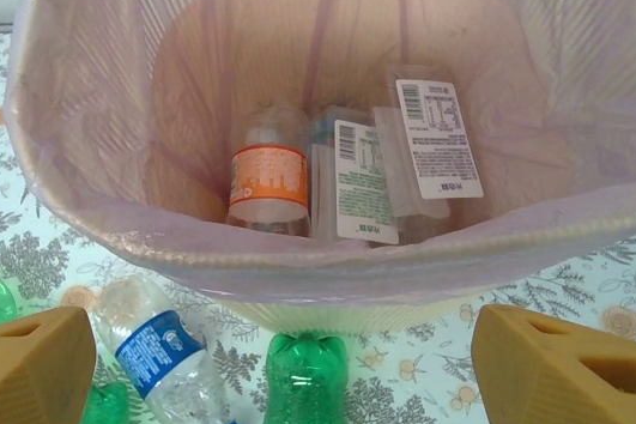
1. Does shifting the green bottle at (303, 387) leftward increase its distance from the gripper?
no
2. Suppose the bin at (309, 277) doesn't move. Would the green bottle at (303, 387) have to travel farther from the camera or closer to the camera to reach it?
closer
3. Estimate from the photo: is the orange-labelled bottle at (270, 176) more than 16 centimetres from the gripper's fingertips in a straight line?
yes
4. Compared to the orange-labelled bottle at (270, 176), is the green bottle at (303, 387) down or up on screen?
down
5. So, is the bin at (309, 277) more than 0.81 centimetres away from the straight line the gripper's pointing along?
yes
